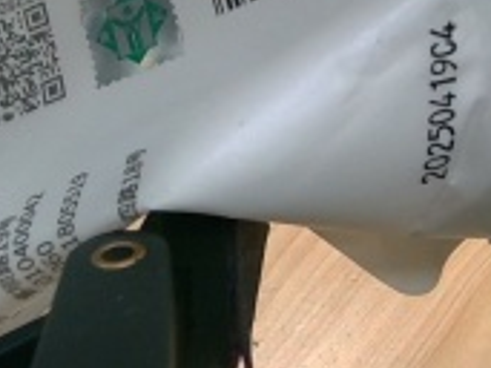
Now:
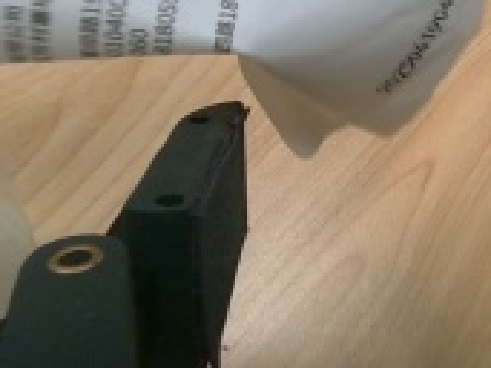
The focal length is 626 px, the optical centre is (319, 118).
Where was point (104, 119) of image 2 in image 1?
hidden
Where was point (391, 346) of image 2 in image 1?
out of view
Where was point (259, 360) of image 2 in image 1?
out of view
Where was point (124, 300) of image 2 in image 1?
on the gripper
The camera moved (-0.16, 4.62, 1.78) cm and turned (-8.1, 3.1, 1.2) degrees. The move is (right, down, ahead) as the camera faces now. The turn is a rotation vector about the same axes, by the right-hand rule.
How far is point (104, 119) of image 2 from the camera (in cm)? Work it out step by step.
Same point in image 1: hidden, so can't triangulate
Estimated depth ≈ 22.7 cm
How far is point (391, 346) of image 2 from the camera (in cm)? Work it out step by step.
Same point in image 1: out of view, so can't triangulate
Estimated depth ≈ 16.1 cm
